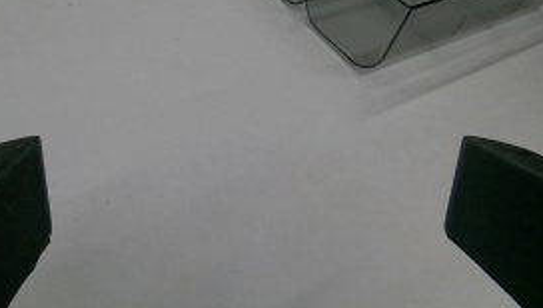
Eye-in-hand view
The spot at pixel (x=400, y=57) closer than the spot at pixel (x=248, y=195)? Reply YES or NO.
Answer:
NO
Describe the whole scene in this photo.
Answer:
Two dark gripper fingers reach in from the left and right edges over a plain, pale surface. A see-through, smoky grey plastic container is partly in view at the top right. The gripper is open and nothing is between its fingers.
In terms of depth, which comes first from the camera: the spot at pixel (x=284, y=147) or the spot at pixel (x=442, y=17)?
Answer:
The spot at pixel (x=284, y=147).
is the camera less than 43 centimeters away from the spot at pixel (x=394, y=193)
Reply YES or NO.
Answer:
YES
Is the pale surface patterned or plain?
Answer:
It is mostly plain, with a few tiny dark specks and soft shadows.
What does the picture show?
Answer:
It shows an open gripper with dark fingers above a pale surface, with part of a clear, greyish plastic container at the top.
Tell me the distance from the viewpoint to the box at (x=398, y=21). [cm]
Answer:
The camera is 21.8 centimeters from the box at (x=398, y=21).
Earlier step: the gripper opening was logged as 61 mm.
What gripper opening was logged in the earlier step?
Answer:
The logged gripper opening was 61 mm.
